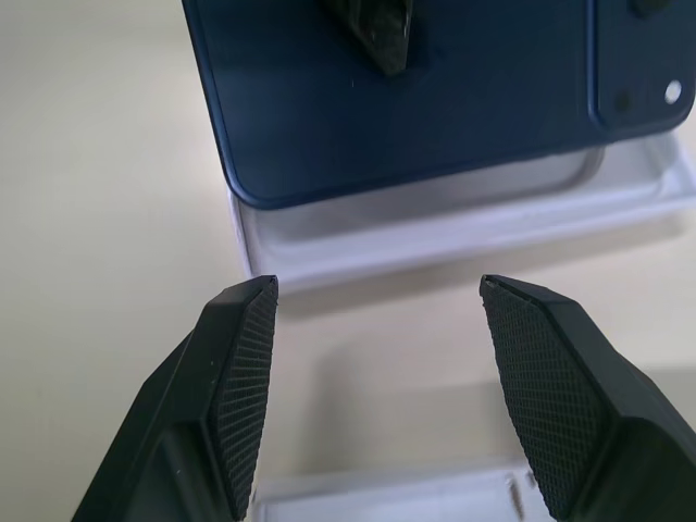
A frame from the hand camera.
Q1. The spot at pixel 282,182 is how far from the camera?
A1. Somewhere near 0.113 m.

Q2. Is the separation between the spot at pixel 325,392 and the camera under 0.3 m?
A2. yes

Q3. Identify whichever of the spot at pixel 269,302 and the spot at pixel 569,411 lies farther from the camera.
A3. The spot at pixel 269,302, it's more distant.

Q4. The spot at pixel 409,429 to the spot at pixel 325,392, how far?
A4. About 0.028 m, straight-line.

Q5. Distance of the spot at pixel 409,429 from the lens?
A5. The camera is 0.130 m from the spot at pixel 409,429.

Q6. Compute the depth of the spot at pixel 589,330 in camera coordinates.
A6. The camera is 0.071 m from the spot at pixel 589,330.

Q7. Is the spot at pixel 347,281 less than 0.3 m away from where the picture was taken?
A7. yes

